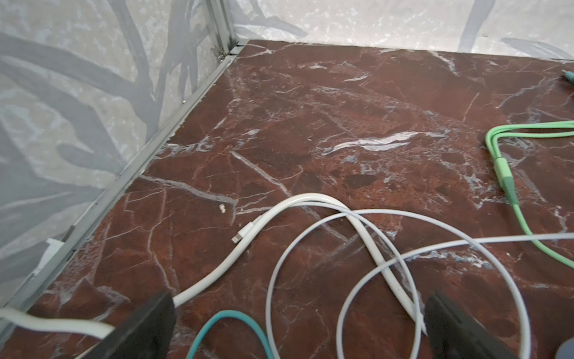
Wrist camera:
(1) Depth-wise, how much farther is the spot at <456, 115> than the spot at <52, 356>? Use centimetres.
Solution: 8.5
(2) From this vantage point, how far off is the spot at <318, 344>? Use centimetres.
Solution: 15.9
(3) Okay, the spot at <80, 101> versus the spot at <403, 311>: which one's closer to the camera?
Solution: spot at <403, 311>
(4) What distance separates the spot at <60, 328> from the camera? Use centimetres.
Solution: 17.3
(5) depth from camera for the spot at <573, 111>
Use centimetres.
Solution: 24.5
